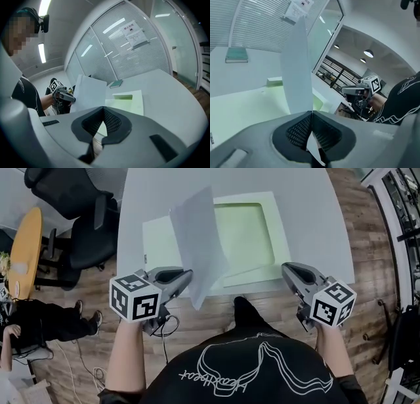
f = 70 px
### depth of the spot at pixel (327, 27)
148.1 cm

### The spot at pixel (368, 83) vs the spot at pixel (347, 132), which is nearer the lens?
The spot at pixel (347, 132)

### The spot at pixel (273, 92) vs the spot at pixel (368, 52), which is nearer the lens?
The spot at pixel (273, 92)

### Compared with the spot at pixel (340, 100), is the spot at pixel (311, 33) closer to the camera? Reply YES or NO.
NO

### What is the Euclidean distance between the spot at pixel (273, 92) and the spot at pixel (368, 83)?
46.8 cm

